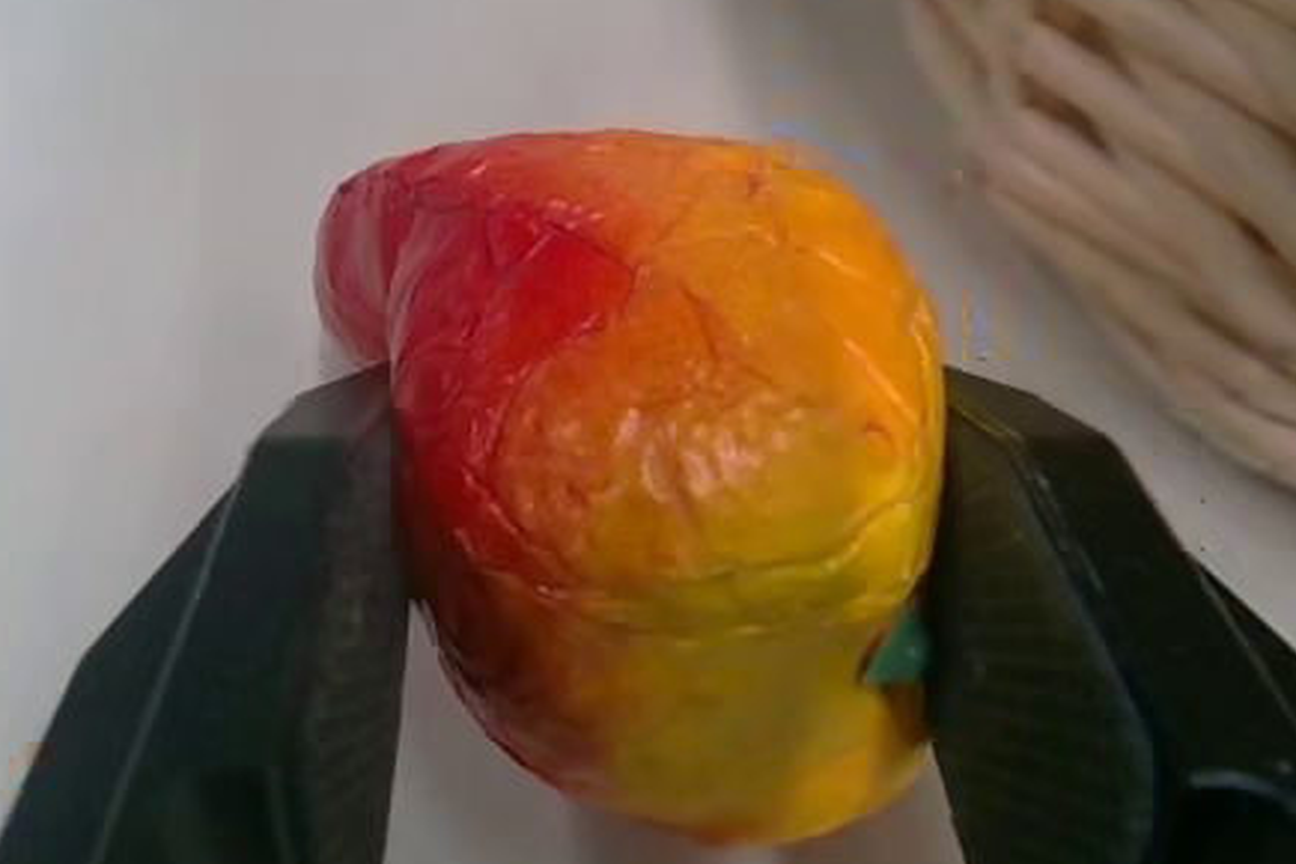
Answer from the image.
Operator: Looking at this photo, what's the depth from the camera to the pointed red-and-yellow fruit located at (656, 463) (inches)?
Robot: 2.8
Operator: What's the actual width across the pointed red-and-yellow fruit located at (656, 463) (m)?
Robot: 0.036
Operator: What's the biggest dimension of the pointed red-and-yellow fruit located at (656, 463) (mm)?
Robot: 51
